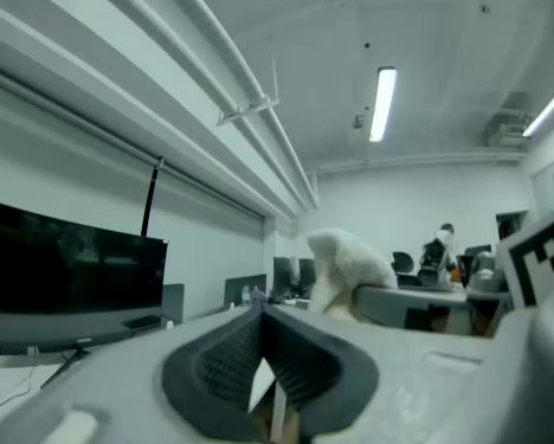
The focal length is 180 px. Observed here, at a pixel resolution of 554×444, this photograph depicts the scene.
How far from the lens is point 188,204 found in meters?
1.03

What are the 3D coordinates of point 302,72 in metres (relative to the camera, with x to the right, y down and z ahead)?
(0.284, -1.381, 1.379)

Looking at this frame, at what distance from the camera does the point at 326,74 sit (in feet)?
4.57

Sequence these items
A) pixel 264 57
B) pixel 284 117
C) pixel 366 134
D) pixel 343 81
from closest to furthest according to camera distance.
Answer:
pixel 264 57 < pixel 343 81 < pixel 284 117 < pixel 366 134

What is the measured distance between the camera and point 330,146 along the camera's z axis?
2.45 m

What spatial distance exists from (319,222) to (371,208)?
732 millimetres

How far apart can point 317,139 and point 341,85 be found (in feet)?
2.70

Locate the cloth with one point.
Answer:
(347, 263)

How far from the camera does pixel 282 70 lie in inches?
52.94

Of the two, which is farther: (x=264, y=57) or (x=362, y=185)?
(x=362, y=185)

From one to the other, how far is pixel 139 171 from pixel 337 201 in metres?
2.38

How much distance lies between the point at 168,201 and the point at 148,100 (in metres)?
0.55

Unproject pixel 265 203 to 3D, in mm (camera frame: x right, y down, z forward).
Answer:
(-111, -191, 1780)

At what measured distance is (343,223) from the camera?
7.945 ft

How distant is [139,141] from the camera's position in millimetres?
633

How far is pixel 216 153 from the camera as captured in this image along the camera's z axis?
41.69 inches

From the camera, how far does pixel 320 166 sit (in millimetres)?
2460

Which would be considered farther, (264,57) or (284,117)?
(284,117)
